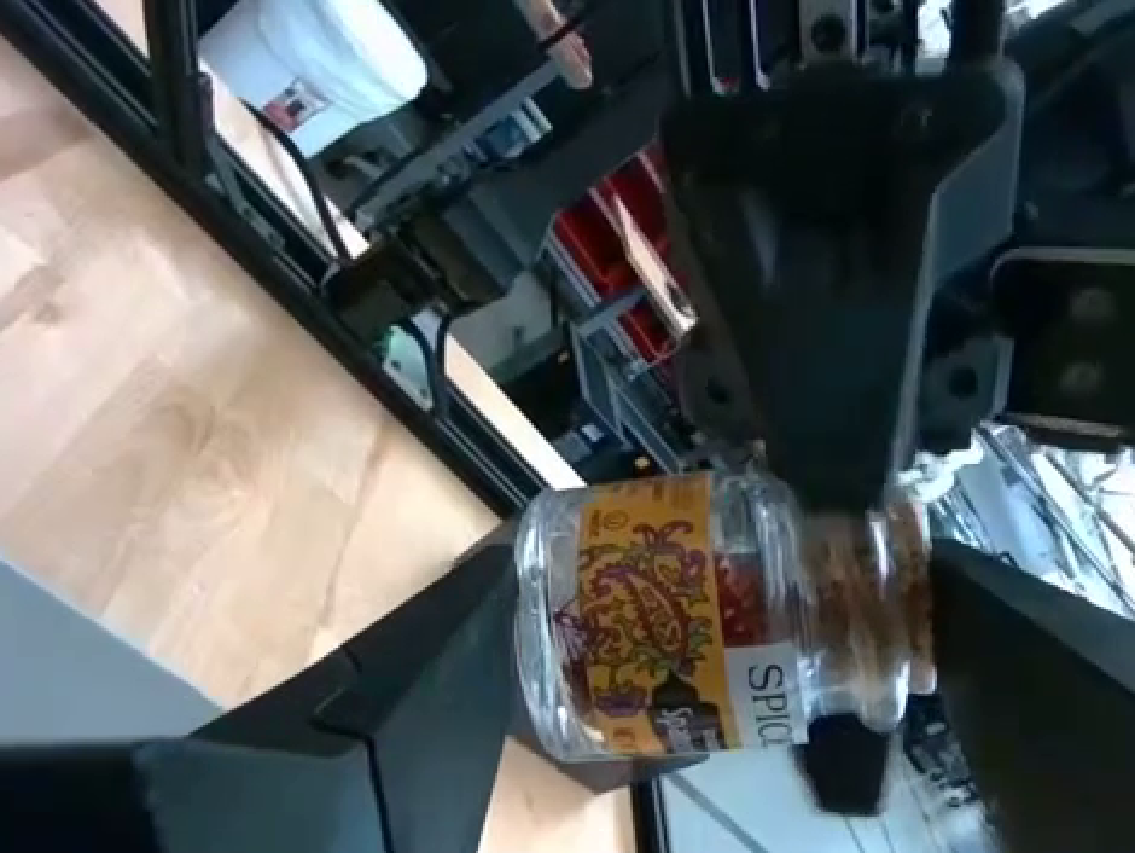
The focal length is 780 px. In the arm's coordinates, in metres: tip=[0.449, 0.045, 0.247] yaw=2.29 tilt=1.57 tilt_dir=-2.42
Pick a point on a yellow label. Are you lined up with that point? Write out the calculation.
Yellow label: at (662, 709)
Going straight down, the gripper lands at: (714, 571)
Error right in the image ≈ 0.007 m (as if seen from straight overhead; perspective puts the point's pixel left of the landing spot)
Error up in the image ≈ -0.014 m
Image right, in the arm's axes = (cos(yaw), sin(yaw)) = (cos(2.29), sin(2.29)) = (-0.659, 0.752)
Image up, in the arm's axes = (-sin(yaw), cos(yaw)) = (-0.752, -0.659)
Move = error right × image right + error up × image up = 0.007 × (-0.659, 0.752) + (-0.014) × (-0.752, -0.659) = (0.006, 0.014) m
New position = tip + move = (0.449, 0.045) + (0.006, 0.014) = (0.455, 0.059) m
Distance to move = √(0.006² + 0.014²) = 0.015 m
Lined up (within 0.02 m)? 0.015 < 0.02, so yes
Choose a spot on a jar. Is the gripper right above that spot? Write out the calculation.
Jar: at (720, 607)
Going straight down, the gripper lands at: (714, 571)
Error right in the image ≈ -0.001 m
Error up in the image ≈ -0.011 m
Image right, in the arm's axes = (cos(yaw), sin(yaw)) = (cos(2.29), sin(2.29)) = (-0.659, 0.752)
Image up, in the arm's axes = (-sin(yaw), cos(yaw)) = (-0.752, -0.659)
Move = error right × image right + error up × image up = -0.001 × (-0.659, 0.752) + (-0.011) × (-0.752, -0.659) = (0.009, 0.006) m
New position = tip + move = (0.449, 0.045) + (0.009, 0.006) = (0.458, 0.051) m
Distance to move = √(0.009² + 0.006²) = 0.011 m
Lined up (within 0.02 m)? 0.011 < 0.02, so yes
